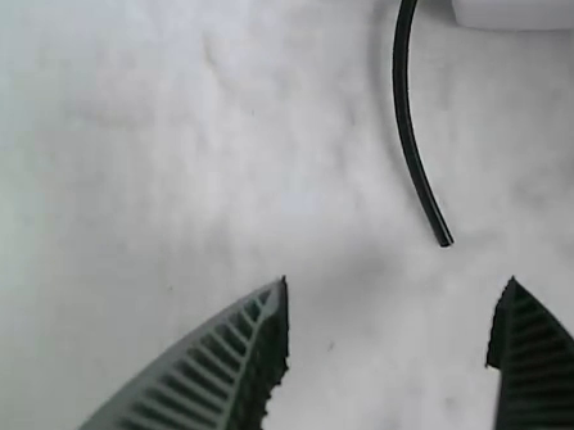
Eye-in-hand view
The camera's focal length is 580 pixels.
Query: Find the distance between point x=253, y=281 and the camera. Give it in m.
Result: 0.160
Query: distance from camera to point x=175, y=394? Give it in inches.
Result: 3.8
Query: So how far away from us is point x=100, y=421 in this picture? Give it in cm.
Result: 9.1
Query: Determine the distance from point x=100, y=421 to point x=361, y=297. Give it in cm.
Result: 7.8
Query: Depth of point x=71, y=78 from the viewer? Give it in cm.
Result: 17.7
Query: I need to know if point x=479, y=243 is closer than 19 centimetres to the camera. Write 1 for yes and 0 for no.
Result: 1
